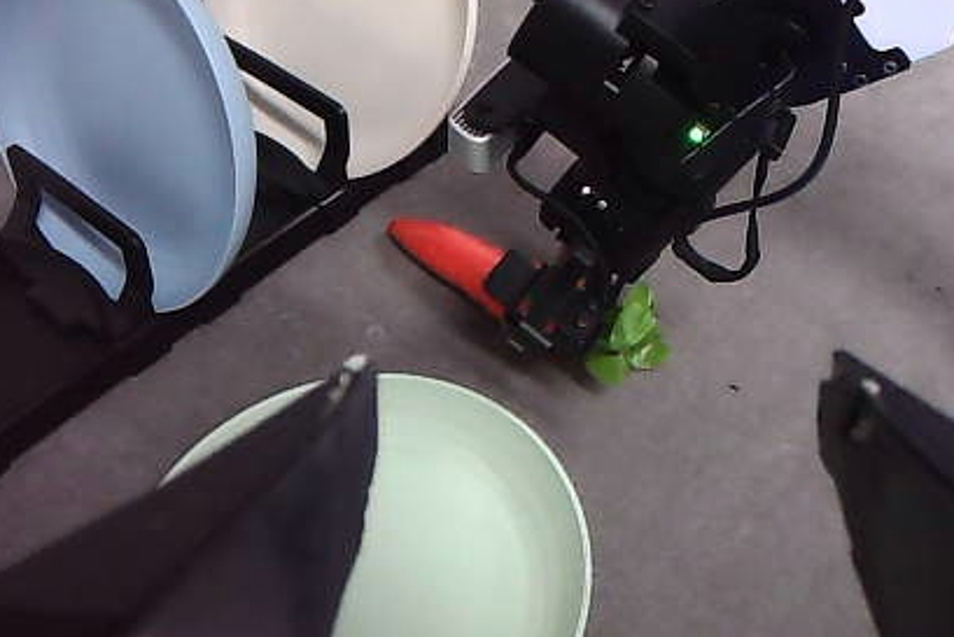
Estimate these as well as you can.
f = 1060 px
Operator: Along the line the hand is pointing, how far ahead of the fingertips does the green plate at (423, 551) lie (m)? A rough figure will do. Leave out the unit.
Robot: 0.28
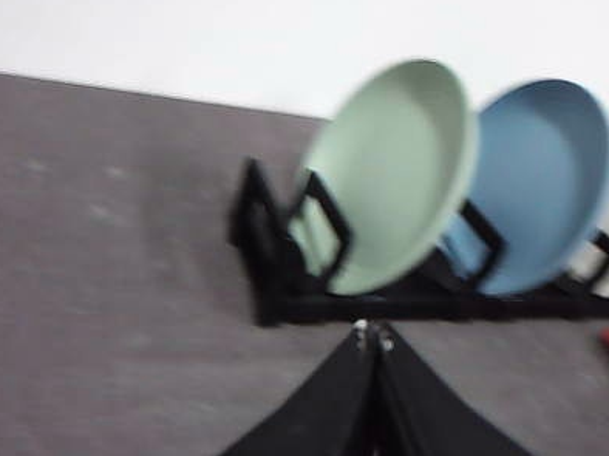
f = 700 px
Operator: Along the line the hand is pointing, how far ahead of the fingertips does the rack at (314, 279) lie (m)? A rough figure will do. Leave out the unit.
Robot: 0.38
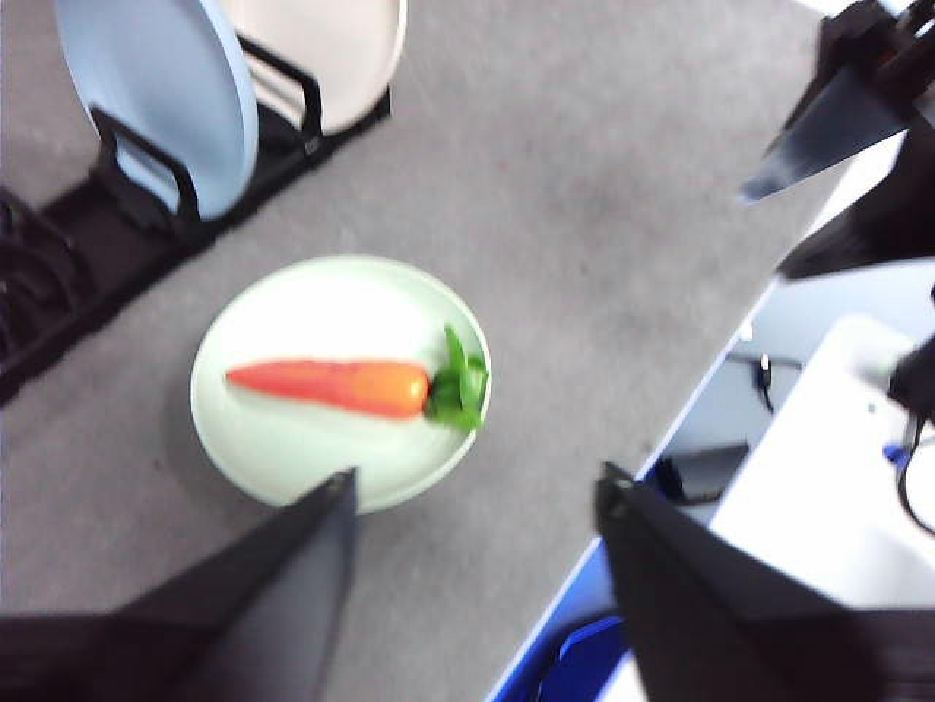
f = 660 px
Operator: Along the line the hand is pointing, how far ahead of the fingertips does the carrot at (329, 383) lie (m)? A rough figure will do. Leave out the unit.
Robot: 0.30
